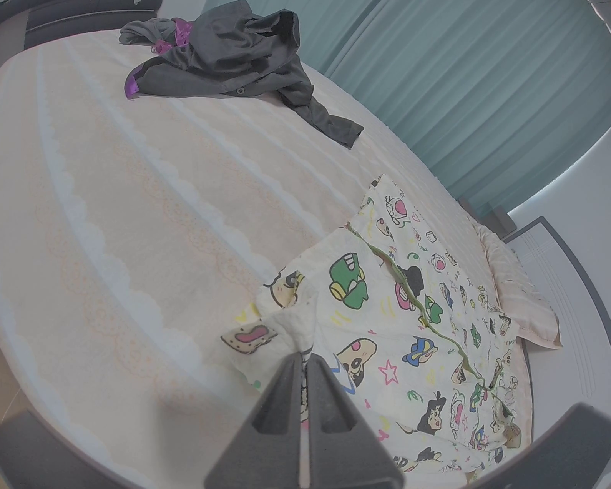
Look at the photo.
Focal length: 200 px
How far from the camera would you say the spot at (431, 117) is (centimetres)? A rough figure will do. approx. 110 cm
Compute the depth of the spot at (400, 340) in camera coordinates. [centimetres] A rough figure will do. approx. 16 cm
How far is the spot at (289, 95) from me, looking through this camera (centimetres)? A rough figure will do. approx. 33 cm
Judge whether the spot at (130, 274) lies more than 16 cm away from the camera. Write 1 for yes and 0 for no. 0
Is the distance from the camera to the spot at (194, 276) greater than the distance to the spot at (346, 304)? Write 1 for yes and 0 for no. 0
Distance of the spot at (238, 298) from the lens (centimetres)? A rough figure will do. approx. 12 cm
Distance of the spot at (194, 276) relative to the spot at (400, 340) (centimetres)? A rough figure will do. approx. 18 cm
